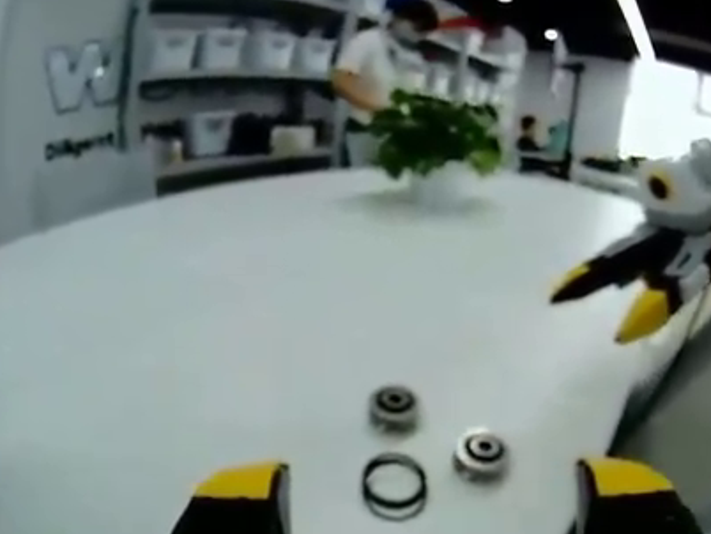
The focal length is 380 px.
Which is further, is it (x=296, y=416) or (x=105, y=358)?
(x=105, y=358)

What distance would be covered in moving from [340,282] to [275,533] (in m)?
0.456

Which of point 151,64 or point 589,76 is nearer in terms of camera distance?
point 151,64

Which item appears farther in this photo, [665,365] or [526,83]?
[526,83]

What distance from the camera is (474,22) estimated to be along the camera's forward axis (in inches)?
124.35

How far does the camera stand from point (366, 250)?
2.124 ft

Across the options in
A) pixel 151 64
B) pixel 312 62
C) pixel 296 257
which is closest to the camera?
pixel 296 257

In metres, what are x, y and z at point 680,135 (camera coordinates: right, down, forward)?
(4.023, -1.837, 3.275)

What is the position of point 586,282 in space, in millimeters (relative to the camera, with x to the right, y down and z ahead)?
(200, 11, 285)

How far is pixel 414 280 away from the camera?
54.1 cm

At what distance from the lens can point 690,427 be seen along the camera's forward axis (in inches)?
7.83

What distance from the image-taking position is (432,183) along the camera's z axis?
924 millimetres

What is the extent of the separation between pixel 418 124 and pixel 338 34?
2.200 metres

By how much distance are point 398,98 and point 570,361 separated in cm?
80.1

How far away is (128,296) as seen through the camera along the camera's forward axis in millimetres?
474

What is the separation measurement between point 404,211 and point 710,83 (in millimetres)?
5185

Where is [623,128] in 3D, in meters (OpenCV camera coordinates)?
(3.437, -1.956, 3.830)

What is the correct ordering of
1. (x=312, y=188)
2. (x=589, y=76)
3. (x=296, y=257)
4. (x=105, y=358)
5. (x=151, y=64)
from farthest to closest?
(x=589, y=76), (x=151, y=64), (x=312, y=188), (x=296, y=257), (x=105, y=358)

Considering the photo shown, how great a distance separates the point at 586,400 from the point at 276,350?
1.038 ft

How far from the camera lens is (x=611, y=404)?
0.288 m

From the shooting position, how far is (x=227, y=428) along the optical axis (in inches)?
10.90

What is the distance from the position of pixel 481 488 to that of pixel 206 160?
2216 millimetres

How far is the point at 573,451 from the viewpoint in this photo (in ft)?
0.796
